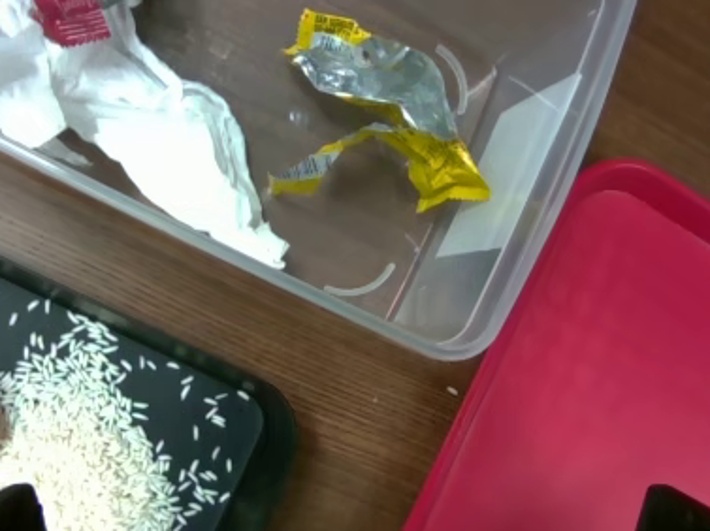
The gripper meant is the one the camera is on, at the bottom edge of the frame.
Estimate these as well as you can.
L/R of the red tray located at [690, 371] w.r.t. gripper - Right
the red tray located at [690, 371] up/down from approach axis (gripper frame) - Down by 115 mm
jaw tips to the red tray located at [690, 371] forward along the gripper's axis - 222 mm
